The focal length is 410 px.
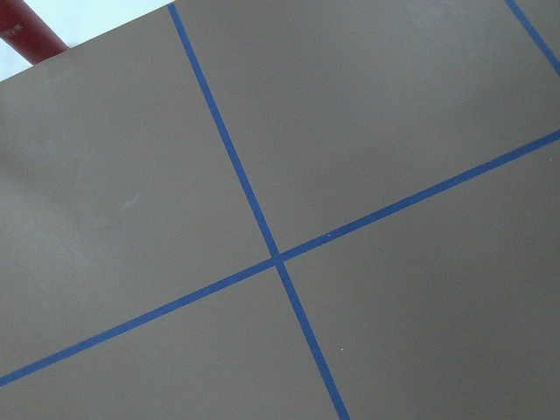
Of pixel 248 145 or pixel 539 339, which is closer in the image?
pixel 539 339

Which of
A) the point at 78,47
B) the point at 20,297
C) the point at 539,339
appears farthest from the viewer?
the point at 78,47

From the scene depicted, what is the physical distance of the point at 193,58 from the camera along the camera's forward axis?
0.547 metres

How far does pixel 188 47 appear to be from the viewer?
21.73 inches

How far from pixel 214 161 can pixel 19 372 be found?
13.24 inches

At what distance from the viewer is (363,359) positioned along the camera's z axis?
1.421 feet

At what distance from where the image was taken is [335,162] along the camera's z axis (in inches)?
19.24

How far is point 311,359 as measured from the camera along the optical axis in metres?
0.439

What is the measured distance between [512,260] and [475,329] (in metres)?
0.085

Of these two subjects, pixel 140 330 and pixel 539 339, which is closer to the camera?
pixel 539 339

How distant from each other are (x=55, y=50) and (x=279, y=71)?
370mm

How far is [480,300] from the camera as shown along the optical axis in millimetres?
433

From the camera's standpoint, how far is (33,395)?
0.464 meters

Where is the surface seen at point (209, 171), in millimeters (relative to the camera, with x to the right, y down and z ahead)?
(-88, -50, 505)

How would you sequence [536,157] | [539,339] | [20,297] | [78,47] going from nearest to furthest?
[539,339] < [536,157] < [20,297] < [78,47]

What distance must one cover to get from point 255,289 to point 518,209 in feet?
1.006

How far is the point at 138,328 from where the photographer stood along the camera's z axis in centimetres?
46.8

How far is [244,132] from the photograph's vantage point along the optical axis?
512 millimetres

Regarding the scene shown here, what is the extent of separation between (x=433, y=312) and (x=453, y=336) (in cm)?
3.0

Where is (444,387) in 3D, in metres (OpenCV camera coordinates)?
(0.168, 0.180, 0.418)

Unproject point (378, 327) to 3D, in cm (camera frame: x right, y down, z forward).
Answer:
(10.6, 12.4, 43.9)

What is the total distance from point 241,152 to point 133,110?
0.161 meters

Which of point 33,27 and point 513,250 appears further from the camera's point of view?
point 33,27
